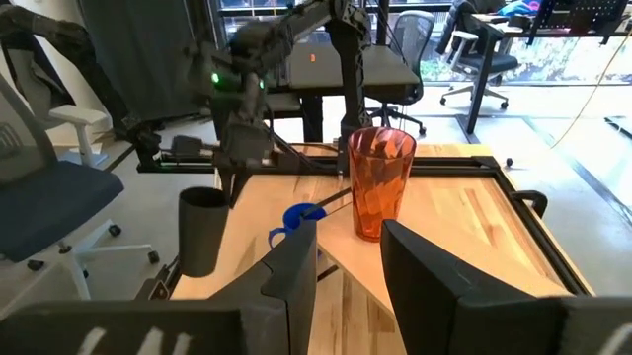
If the orange tumbler were spun around to face directly toward the smooth cup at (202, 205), which side of the picture would it be facing, right or left?

Left.

If this photo were flipped left-to-right, would the smooth cup appear to the left or right of the orange tumbler?

Right.

